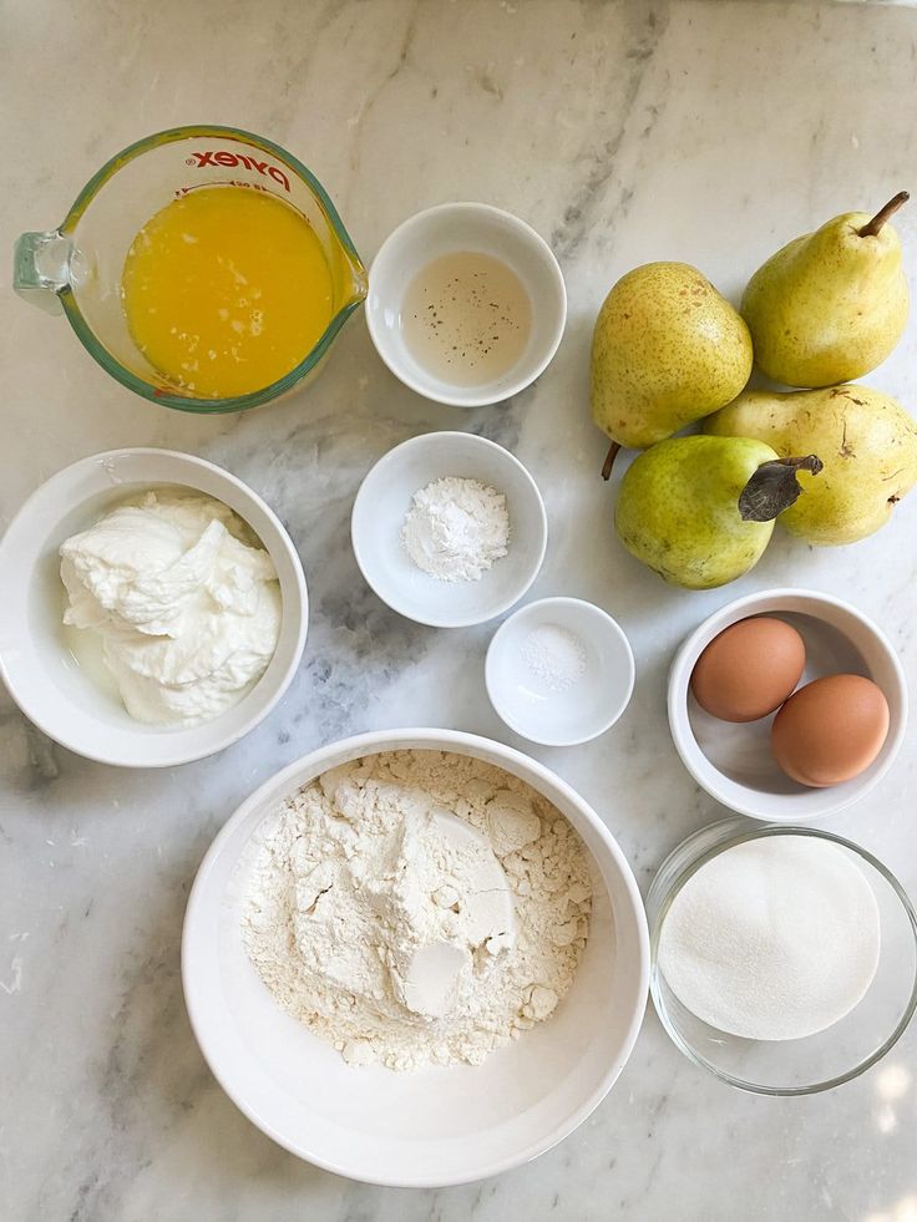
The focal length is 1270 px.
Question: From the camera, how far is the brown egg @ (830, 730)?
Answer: Depth: 23.7 inches.

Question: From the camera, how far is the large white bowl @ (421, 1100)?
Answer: Depth: 24.2 inches.

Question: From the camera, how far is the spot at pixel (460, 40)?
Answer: Depth: 25.1 inches.

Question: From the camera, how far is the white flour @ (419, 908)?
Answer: Depth: 23.0 inches.

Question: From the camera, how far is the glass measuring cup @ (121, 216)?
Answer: Depth: 23.2 inches.

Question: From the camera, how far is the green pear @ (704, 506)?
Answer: Depth: 22.8 inches.

